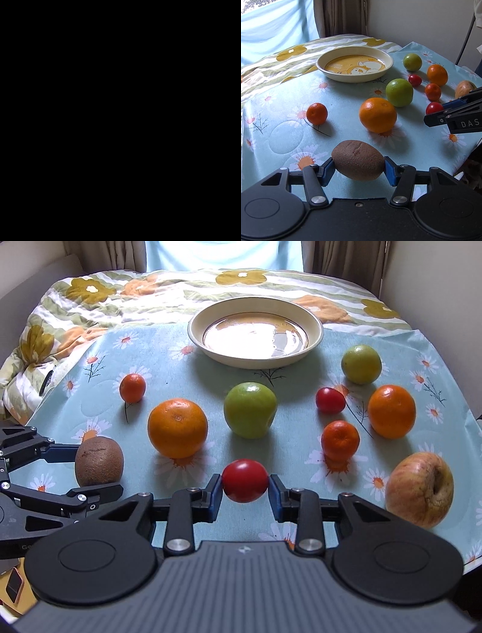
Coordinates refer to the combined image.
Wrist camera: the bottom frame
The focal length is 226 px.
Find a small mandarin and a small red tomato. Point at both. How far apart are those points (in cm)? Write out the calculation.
Small mandarin: pixel (132, 388), depth ≈ 24.6 cm
Small red tomato: pixel (245, 480), depth ≈ 13.2 cm
Gap in the image plane ≈ 15.7 cm
Depth gap = 24.6 - 13.2 = 11.4 cm
Total distance = sqrt(gap in the image plane^2 + depth gap^2) = sqrt(15.7^2 + 11.4^2) = 19.4 cm
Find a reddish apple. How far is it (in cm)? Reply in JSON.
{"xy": [419, 492], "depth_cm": 12.9}
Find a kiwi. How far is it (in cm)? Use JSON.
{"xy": [99, 461], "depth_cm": 16.3}
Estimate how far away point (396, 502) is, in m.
0.146
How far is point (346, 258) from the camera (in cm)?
103.9
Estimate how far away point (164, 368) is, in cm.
30.1
